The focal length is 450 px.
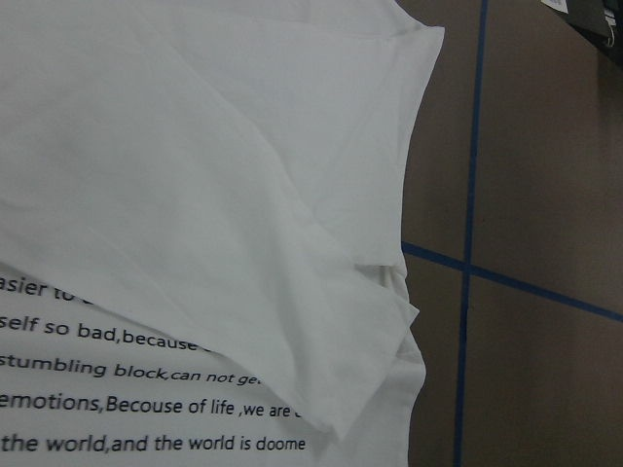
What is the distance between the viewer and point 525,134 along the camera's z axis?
0.548 metres

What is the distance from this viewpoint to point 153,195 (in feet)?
0.985

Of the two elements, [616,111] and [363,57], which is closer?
[363,57]

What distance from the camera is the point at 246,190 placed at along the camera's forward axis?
331 mm

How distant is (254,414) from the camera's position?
0.320 meters

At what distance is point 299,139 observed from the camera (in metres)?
0.369

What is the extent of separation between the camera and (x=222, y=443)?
0.305 m

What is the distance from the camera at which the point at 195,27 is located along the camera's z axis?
13.20 inches

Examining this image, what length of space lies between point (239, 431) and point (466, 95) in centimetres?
40.9

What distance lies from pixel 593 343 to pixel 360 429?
0.367m

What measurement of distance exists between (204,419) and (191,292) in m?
0.085

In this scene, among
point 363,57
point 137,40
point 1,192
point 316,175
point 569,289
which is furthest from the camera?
point 569,289

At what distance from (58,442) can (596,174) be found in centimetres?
68.2

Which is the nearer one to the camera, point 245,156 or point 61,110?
point 61,110

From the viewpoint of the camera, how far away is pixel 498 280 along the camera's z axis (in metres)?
0.482

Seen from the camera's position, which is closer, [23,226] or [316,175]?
[23,226]

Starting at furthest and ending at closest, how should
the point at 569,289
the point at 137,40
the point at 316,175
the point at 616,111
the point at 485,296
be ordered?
1. the point at 616,111
2. the point at 569,289
3. the point at 485,296
4. the point at 316,175
5. the point at 137,40

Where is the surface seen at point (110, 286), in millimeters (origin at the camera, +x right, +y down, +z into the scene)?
(-125, 31, 280)

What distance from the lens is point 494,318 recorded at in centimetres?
46.9

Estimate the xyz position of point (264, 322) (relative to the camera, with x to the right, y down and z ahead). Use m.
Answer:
(-0.034, 0.062, 0.325)

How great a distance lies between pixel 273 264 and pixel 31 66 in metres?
0.197

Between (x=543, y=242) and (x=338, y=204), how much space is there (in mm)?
298

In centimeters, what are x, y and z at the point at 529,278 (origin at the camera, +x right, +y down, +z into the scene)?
(24.4, 4.8, 51.0)
